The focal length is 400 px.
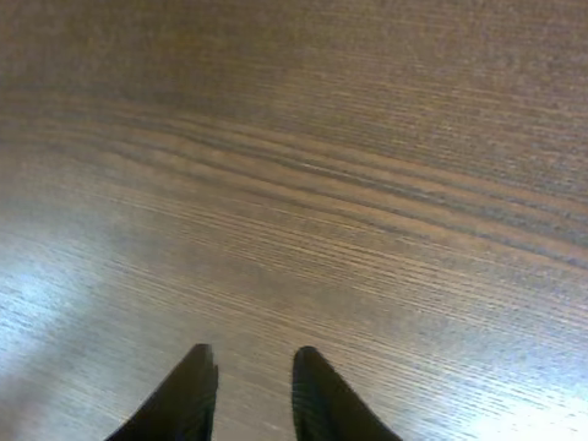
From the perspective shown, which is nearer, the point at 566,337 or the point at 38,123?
the point at 566,337

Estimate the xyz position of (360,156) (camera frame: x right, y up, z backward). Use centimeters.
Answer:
(3.5, 3.4, -21.7)

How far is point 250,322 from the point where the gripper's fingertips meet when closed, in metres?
0.144

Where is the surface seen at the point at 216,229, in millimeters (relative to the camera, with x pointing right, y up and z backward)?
(-47, -5, -235)

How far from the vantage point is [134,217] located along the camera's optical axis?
0.245m

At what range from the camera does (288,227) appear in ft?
0.744

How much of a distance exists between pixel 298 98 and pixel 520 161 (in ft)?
0.376

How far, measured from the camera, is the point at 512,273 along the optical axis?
0.678 ft

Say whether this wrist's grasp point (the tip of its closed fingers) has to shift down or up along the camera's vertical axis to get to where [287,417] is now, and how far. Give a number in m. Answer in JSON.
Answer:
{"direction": "down", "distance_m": 0.081}

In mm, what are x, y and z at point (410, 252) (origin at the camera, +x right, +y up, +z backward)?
(60, -17, -215)

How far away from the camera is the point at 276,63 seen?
8.73 inches

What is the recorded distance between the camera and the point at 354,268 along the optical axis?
221 millimetres

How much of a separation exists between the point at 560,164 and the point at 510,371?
0.341 ft

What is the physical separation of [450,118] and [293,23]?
0.319ft

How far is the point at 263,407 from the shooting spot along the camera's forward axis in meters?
0.237

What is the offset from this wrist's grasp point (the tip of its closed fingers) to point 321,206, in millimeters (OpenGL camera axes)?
(25, 42, -128)

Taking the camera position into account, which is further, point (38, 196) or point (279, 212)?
point (38, 196)

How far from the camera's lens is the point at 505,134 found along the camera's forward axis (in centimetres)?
20.3

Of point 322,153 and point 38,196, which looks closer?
point 322,153

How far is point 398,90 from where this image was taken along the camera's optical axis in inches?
8.29

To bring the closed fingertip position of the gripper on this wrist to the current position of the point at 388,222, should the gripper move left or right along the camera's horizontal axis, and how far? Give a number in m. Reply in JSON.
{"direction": "right", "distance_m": 0.060}

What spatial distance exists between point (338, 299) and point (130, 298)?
134 mm

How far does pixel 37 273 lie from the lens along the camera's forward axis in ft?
0.864

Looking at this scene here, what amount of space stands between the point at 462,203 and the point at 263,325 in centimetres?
12.6

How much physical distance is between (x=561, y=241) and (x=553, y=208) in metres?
0.016
